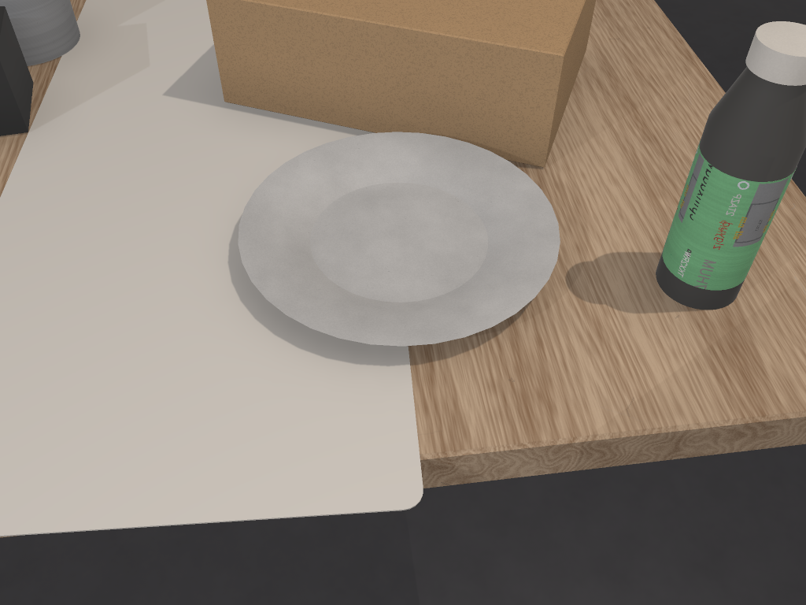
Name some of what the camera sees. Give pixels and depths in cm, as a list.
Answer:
- plate (398, 239): 44.2 cm

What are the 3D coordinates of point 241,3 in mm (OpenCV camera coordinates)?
(-100, -185, 483)

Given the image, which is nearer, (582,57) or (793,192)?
(793,192)

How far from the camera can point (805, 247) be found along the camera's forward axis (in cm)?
44.8

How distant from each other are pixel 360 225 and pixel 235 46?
6.25 inches

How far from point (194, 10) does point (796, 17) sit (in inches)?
86.37

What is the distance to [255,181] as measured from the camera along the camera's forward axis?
48.3 centimetres

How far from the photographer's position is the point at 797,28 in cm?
33.1

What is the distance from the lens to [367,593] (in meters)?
1.097

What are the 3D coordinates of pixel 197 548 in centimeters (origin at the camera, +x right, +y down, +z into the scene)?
(-30.0, 35.9, 114.1)

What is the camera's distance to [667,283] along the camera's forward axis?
417 mm

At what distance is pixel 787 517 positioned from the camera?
1.183 meters

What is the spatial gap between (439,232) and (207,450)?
17.9 centimetres

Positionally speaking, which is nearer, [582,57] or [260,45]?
[260,45]

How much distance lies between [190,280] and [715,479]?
1.048m

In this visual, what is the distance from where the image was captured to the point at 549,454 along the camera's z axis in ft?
1.191

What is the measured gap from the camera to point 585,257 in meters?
0.440

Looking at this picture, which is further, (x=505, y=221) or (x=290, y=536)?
(x=290, y=536)
